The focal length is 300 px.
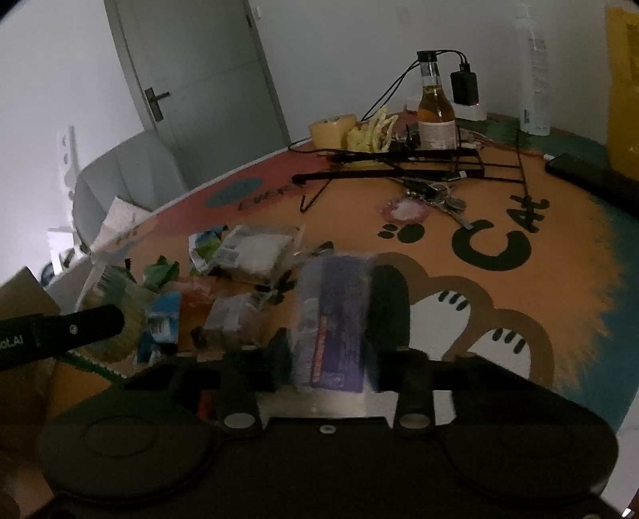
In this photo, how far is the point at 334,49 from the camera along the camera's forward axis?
950mm

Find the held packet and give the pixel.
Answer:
(116, 300)

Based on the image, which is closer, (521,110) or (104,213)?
(521,110)

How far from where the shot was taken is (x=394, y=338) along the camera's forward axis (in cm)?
17.0

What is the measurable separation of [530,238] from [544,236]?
0.016 meters

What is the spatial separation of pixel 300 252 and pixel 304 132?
5.281ft

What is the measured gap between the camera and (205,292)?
22.1 centimetres

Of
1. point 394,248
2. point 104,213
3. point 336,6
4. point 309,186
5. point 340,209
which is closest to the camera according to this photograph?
point 394,248

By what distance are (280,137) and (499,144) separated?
181.5 cm

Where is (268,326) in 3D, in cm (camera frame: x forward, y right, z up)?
(20.6, -4.2, -4.5)

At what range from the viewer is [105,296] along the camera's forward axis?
0.483 feet

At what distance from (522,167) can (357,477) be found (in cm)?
38.3

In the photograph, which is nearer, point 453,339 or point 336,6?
point 453,339

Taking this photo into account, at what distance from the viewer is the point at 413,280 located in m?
0.206

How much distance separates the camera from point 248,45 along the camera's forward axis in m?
1.505

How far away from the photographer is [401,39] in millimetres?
654

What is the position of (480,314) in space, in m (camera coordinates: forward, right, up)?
(0.168, 0.095, -0.032)

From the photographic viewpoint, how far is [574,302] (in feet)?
0.487

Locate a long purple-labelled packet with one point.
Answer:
(340, 311)
